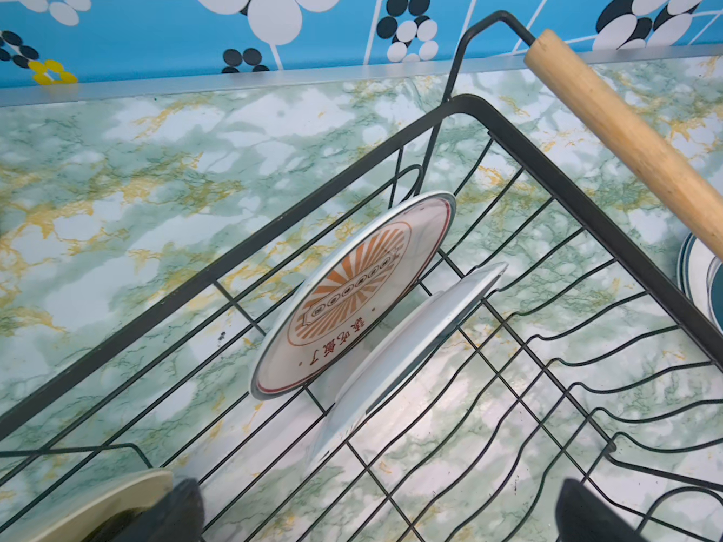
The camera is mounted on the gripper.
Say whether the white plate at x=327, y=298 is more than 1.8 cm off the line the gripper points along.
Answer:
yep
Which horizontal direction does the dish rack at x=583, y=370 take toward the white plate at x=327, y=298 in this image, right or left?
Answer:
left
Determine whether a 10 cm forward translation of the gripper moves the fingertips beyond the point level with the dish rack at x=583, y=370.
Answer:
nope
